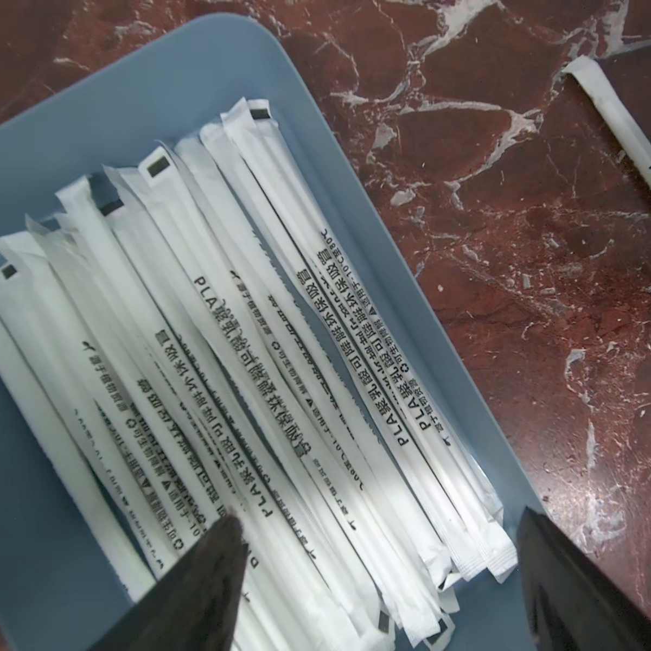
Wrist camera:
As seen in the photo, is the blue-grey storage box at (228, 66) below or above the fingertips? The blue-grey storage box at (228, 66) appears above the fingertips in the photo.
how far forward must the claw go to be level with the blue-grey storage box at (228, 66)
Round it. About 5 in, forward only.
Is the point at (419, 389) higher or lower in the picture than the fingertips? In the picture, the point at (419, 389) appears higher than the fingertips.
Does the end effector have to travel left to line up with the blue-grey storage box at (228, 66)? yep
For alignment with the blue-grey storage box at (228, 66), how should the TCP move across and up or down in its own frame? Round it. Move 3 in left and 4 in up.
